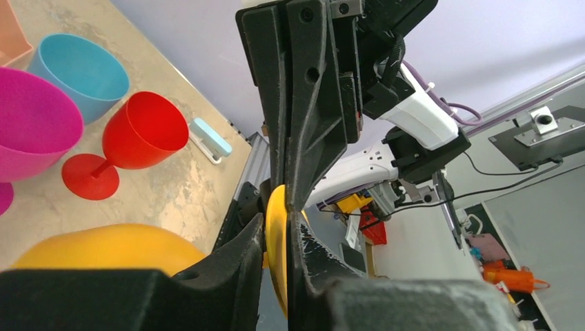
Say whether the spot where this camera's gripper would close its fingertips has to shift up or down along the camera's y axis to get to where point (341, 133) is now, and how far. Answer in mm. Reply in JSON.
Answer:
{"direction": "up", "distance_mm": 50}

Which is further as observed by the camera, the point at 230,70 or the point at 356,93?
the point at 230,70

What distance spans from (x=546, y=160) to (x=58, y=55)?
34.12 inches

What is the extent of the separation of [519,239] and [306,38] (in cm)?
313.4

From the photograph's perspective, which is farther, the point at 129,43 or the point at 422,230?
the point at 422,230

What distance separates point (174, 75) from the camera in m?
0.685

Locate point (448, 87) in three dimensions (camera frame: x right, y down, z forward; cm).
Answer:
(37.2, -20.0, 72.4)

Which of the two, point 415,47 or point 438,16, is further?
point 415,47

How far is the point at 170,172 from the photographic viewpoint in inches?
21.56

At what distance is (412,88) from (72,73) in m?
0.396

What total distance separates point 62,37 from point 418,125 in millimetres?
432

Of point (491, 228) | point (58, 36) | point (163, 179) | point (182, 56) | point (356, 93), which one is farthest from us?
point (491, 228)

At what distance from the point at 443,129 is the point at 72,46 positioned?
0.476 metres

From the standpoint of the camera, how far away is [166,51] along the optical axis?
728 millimetres

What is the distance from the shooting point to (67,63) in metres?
0.337

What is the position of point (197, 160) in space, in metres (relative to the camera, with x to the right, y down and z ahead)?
(-0.208, -0.017, 0.621)

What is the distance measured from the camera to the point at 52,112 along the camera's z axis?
0.282 metres

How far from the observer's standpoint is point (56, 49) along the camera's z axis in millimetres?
313

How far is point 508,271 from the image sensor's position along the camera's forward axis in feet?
7.701

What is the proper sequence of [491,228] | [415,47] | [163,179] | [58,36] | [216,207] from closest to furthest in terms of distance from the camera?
1. [58,36]
2. [163,179]
3. [216,207]
4. [415,47]
5. [491,228]

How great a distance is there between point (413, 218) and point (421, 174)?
2.807 metres

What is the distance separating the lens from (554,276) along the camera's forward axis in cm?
223.3

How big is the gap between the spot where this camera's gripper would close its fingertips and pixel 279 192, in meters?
0.015

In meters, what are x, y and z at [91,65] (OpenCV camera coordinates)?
(-0.244, -0.122, 0.348)

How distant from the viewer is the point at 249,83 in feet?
2.515

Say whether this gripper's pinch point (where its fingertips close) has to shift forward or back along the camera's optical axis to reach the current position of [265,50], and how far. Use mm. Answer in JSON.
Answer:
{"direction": "forward", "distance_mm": 25}

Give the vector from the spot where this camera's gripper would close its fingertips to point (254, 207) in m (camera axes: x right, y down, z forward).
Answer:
(-0.078, 0.055, 0.456)
